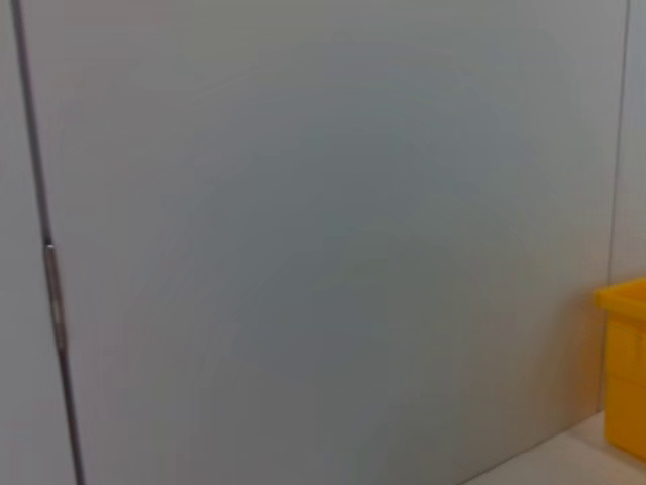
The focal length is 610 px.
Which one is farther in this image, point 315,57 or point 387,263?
point 387,263

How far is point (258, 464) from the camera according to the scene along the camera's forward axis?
1.048 ft

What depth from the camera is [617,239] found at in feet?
1.579

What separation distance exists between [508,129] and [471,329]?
12.9 centimetres

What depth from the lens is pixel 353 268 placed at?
0.332m

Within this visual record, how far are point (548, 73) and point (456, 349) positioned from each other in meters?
0.186

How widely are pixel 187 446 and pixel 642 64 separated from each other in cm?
41.3

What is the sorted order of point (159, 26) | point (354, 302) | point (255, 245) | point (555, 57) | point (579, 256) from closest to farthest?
point (159, 26)
point (255, 245)
point (354, 302)
point (555, 57)
point (579, 256)

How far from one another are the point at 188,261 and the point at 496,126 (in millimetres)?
211

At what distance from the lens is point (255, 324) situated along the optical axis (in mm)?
303

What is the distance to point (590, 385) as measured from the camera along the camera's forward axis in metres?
0.500

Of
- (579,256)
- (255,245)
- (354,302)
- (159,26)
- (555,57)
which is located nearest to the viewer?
(159,26)

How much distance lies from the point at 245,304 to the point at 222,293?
0.047 ft

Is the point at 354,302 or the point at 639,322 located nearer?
the point at 354,302

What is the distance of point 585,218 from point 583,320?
8.1 centimetres

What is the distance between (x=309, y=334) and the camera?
0.323 m

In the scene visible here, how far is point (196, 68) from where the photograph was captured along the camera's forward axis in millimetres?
263

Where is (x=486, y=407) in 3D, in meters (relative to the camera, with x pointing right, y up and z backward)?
(0.116, -0.111, -0.423)

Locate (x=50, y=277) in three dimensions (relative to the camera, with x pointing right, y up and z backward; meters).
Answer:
(-0.105, -0.013, -0.245)

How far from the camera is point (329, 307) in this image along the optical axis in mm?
327

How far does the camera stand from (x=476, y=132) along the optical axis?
0.369 metres

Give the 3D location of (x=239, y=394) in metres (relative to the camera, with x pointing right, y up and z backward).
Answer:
(-0.038, -0.074, -0.305)

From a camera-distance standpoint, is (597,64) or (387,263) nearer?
(387,263)
